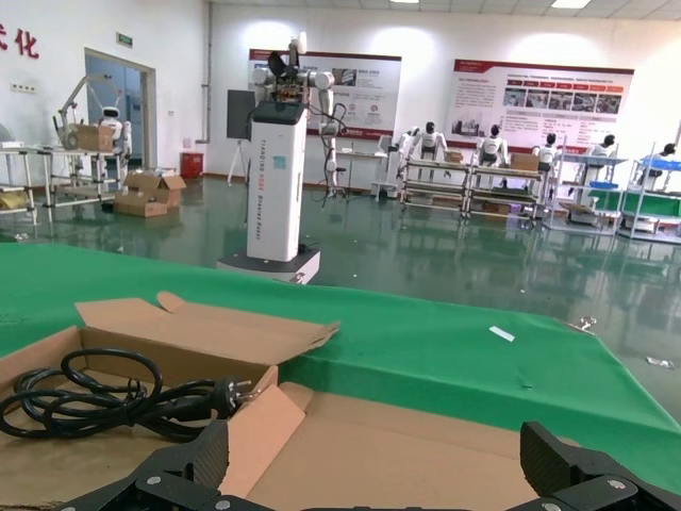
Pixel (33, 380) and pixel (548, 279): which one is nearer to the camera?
pixel (33, 380)
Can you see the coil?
yes
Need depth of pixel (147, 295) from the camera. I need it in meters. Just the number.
0.72
